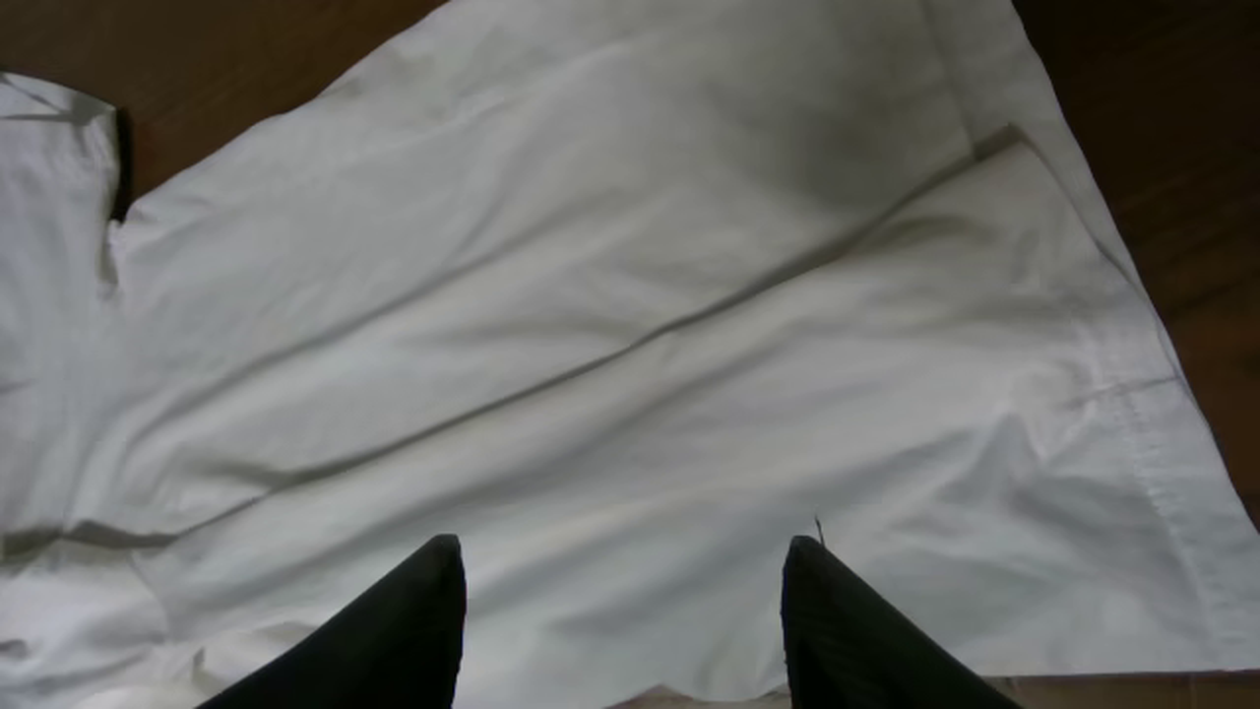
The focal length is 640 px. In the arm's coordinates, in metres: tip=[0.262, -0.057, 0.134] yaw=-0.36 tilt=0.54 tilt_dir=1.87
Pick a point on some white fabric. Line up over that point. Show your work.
White fabric: pixel (605, 302)
Spot straight below the gripper: (763, 445)
Error right in the image ≈ -0.062 m
Error up in the image ≈ 0.053 m
Image right, in the arm's axes = (cos(yaw), sin(yaw)) = (cos(-0.36), sin(-0.36)) = (0.936, -0.352)
Image up, in the arm's axes = (-sin(yaw), cos(yaw)) = (0.352, 0.936)
Move = error right * image right + error up * image up = -0.062 * (0.936, -0.352) + 0.053 * (0.352, 0.936) = (-0.039, 0.071) m
New position = tip + move = (0.262, -0.057) + (-0.039, 0.071) = (0.223, 0.014) m
Length of the move = sqrt((-0.039)^2 + 0.071^2) = 0.081 m
Lined up already (within 0.02 m)? 0.081 >= 0.02, so no
